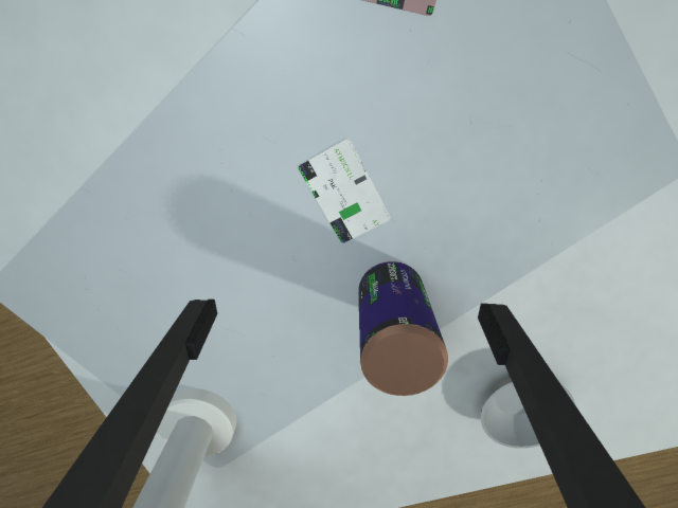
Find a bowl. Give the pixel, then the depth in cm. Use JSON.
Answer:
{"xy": [507, 417], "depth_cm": 46.4}

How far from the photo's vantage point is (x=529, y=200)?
0.370 meters

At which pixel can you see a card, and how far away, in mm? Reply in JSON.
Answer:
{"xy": [344, 191], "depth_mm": 371}

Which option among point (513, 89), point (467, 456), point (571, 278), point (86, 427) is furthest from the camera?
point (86, 427)

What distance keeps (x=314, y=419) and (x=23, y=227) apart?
0.374 metres

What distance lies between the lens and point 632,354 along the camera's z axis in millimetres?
432

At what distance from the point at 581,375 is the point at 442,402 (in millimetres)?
156

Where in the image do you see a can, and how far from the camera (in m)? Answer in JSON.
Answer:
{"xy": [398, 331], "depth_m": 0.287}

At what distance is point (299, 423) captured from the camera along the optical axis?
48.6 centimetres

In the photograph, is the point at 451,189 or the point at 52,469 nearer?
the point at 451,189

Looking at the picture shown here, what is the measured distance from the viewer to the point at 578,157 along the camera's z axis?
13.92 inches

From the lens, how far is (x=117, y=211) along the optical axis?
15.22 inches

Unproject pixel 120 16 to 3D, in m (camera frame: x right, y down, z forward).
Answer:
(-0.177, -0.193, 0.323)

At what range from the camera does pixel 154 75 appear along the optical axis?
339 mm

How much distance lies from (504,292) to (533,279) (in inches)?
1.19

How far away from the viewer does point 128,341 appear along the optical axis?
44.6cm

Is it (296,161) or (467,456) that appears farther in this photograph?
(467,456)

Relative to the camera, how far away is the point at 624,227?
1.239 ft

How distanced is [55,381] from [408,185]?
6.212ft

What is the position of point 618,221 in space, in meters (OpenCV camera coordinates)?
(0.264, -0.031, 0.376)
